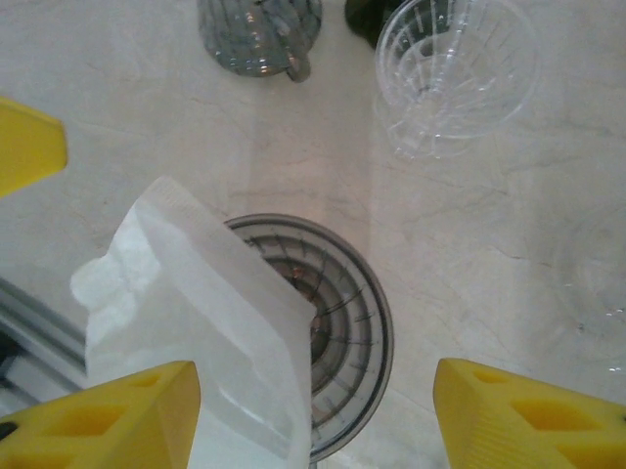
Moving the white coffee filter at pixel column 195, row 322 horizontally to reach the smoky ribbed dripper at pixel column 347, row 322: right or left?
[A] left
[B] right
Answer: B
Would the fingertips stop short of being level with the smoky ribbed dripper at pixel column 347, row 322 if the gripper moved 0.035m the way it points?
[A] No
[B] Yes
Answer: B
